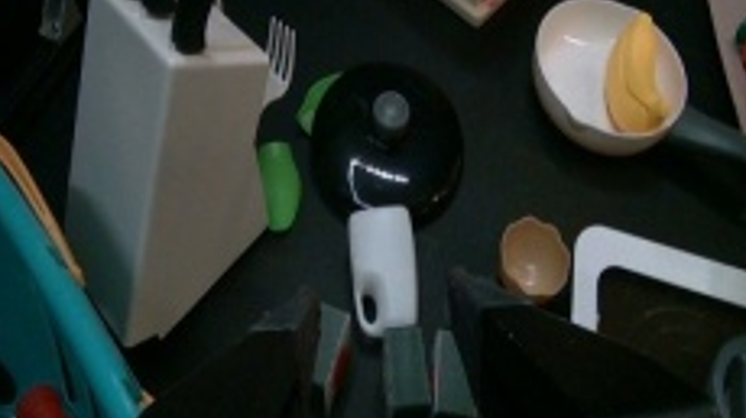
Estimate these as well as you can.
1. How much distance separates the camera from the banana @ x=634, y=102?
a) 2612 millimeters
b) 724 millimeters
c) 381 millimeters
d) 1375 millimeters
c)
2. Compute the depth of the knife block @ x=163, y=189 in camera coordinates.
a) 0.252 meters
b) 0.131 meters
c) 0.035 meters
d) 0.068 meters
a)
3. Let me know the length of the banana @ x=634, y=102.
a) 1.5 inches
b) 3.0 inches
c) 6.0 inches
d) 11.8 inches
b)
